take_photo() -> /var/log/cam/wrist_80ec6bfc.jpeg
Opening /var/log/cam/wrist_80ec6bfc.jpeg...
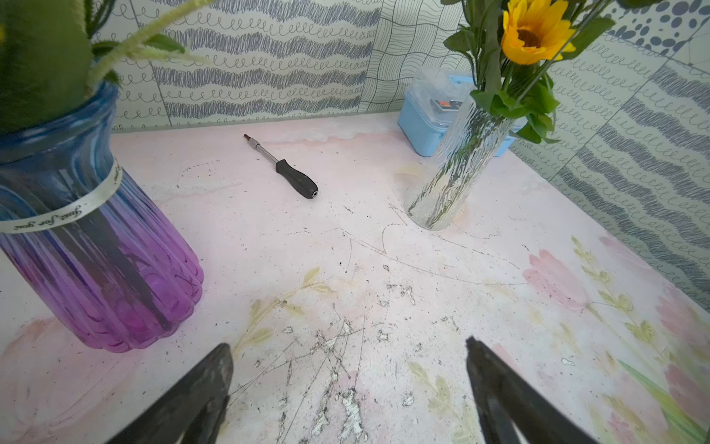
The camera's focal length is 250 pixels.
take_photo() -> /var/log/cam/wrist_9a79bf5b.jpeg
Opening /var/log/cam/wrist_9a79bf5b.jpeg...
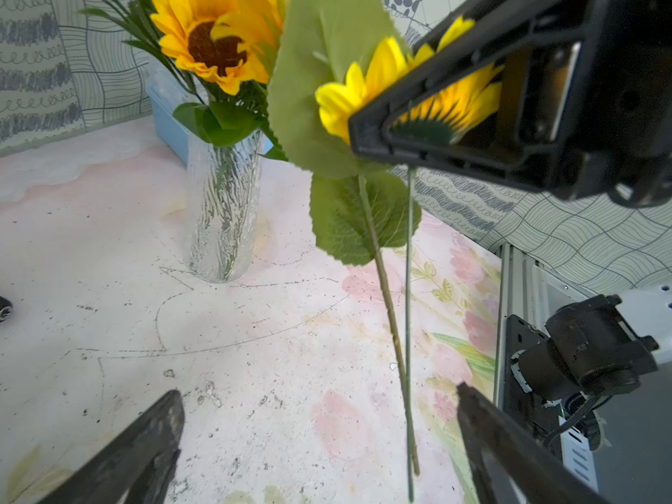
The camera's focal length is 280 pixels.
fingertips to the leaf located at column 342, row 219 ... 0.08 metres.
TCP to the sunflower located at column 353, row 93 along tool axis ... 0.06 metres.
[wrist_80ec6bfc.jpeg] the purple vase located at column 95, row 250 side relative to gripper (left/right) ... Left.
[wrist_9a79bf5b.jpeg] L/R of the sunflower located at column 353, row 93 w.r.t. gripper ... Right.
